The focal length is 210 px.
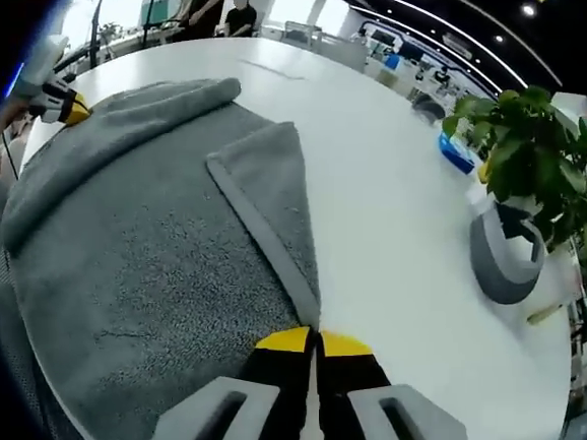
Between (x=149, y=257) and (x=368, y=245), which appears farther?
(x=368, y=245)

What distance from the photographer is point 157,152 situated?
6.33 inches

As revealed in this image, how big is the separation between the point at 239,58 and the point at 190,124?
17.69 inches

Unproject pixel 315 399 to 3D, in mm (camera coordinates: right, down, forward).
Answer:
(10, 99, 87)

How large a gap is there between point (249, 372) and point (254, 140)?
0.584 ft

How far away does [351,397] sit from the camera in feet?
0.157

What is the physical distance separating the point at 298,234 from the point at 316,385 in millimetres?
96

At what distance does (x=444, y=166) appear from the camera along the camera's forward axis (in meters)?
0.370

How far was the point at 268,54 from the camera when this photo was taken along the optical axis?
0.584 metres

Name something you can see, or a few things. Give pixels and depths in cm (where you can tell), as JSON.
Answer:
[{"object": "grey pot", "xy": [510, 214]}, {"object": "broad white round-edged table", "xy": [404, 275], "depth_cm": 16.1}, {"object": "large grey terry towel", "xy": [129, 265], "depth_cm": 10.1}]

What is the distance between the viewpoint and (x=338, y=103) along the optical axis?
0.382 m

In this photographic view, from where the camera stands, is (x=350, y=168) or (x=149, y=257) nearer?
(x=149, y=257)

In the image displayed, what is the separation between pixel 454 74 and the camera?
312.9cm

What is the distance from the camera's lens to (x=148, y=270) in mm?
103

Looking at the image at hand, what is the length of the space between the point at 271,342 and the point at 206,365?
0.039 m

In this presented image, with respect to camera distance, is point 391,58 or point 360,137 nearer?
point 360,137

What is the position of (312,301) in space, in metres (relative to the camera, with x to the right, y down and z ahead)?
(0.010, 0.047, 0.117)

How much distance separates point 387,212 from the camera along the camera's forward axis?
0.205 metres
